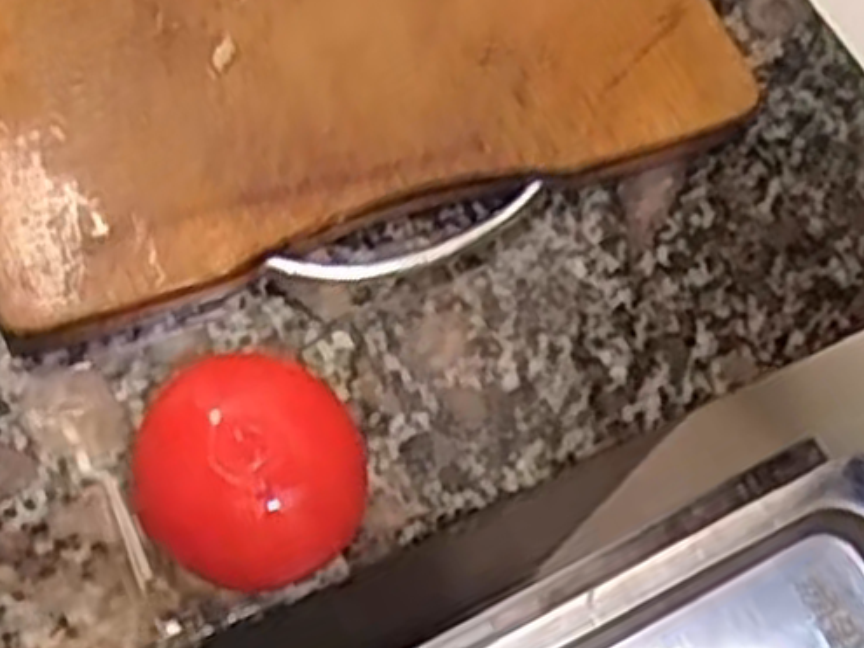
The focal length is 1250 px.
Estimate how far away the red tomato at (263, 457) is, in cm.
40.6
